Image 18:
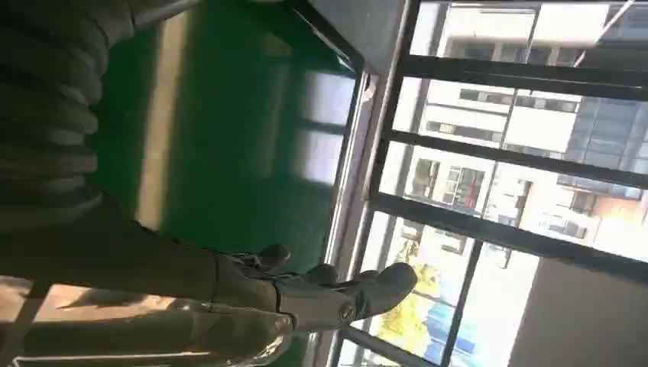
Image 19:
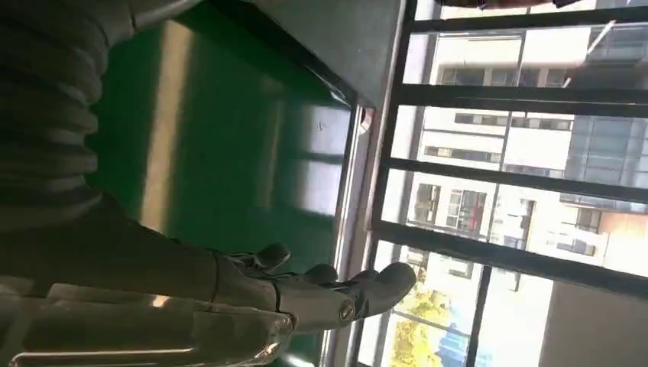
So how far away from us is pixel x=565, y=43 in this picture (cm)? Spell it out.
Two hundred three centimetres
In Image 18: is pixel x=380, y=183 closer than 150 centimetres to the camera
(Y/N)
N
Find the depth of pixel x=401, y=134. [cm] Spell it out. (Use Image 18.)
Two hundred forty-nine centimetres
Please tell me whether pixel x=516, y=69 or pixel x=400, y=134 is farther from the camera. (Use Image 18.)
Pixel x=400, y=134
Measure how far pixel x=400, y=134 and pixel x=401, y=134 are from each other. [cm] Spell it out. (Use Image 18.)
One centimetre
